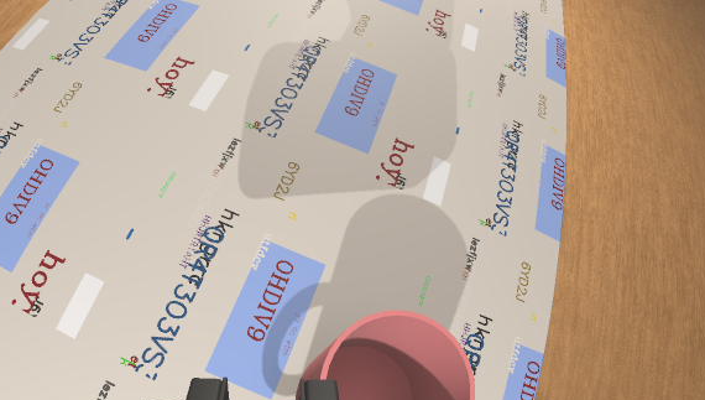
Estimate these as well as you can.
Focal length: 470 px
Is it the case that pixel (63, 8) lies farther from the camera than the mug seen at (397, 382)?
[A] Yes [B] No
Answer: A
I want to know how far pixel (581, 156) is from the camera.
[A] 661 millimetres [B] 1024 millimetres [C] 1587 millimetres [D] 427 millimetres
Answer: C
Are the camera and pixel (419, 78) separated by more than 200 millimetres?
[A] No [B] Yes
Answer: B
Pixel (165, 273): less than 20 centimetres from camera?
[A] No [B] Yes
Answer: A
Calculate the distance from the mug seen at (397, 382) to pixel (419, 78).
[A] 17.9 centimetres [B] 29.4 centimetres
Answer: B
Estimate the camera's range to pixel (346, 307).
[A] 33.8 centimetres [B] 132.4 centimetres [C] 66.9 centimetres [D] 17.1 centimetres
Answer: A
